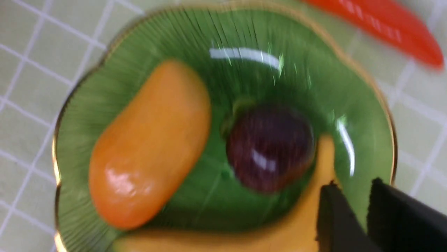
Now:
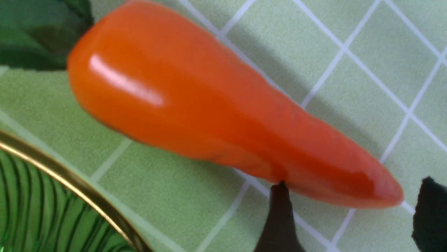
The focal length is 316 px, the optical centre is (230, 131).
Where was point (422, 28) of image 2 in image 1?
out of view
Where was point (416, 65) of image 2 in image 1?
out of view
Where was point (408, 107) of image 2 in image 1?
out of view
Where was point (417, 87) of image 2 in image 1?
out of view
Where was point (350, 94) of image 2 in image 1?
out of view
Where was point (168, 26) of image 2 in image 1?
out of view
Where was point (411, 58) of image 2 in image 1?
out of view
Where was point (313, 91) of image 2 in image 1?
out of view
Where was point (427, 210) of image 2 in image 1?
on the gripper
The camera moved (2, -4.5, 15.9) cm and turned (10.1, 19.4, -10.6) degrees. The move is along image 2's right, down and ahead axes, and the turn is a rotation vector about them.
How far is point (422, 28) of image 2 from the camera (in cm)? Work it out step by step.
Same point in image 1: out of view, so can't triangulate
Estimated depth ≈ 17.3 cm
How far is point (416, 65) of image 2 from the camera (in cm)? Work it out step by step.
Same point in image 1: out of view, so can't triangulate
Estimated depth ≈ 16.8 cm
